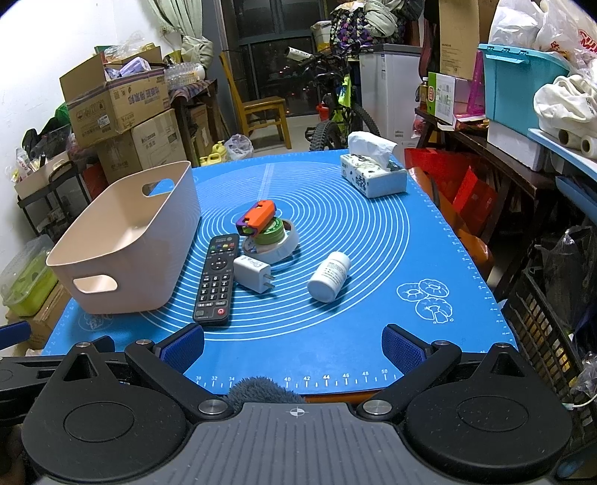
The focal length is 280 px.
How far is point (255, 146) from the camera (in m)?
2.407
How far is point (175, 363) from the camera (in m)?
0.098
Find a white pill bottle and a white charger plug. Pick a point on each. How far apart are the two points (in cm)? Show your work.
White pill bottle: pixel (330, 275), depth ≈ 32.4 cm
White charger plug: pixel (251, 274), depth ≈ 35.2 cm
Difference in the image plane ≈ 9.8 cm
Depth difference = 35.2 - 32.4 = 2.8 cm
Straight-line distance = √(difference in the image plane² + depth difference²) = √(9.8² + 2.8²) = 10.2 cm
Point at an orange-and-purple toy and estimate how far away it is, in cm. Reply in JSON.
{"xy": [257, 216], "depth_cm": 38.7}
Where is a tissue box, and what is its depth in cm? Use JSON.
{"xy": [375, 175], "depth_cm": 49.4}
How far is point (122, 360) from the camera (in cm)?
7.7
